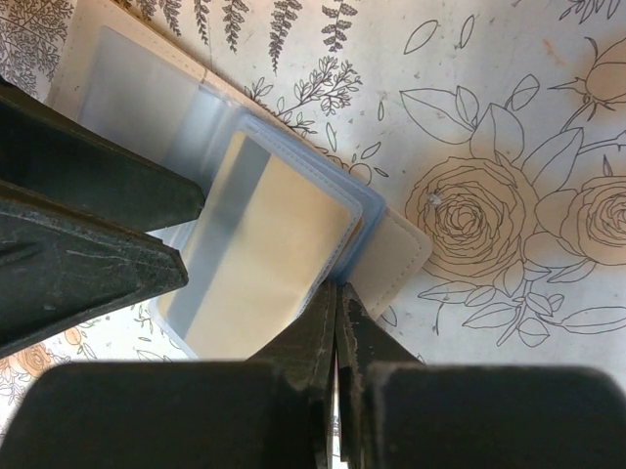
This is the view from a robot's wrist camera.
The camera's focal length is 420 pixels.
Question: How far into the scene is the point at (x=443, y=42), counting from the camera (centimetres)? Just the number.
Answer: 12.2

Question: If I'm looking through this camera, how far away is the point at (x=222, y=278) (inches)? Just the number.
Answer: 6.6

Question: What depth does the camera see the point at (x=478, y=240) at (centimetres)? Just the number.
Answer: 13.0

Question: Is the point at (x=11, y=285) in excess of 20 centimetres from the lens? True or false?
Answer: False.

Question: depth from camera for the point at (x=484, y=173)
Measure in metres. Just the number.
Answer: 0.125

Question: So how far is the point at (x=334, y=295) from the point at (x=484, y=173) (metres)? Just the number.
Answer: 0.059

